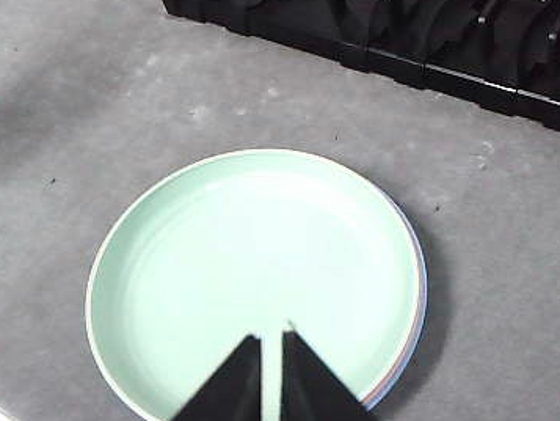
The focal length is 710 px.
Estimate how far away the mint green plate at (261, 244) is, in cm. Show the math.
Real size: about 20.7 cm
Edges: (98, 256), (417, 336)
Size in pixels = sqrt((417 - 98)^2 + (336 - 256)^2) = 329 px
Depth = focal length * real size / size in pixels = 710 * 20.7 / 329 = 44.7 cm
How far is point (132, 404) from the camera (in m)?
0.405
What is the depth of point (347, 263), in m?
0.450
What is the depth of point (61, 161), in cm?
57.4
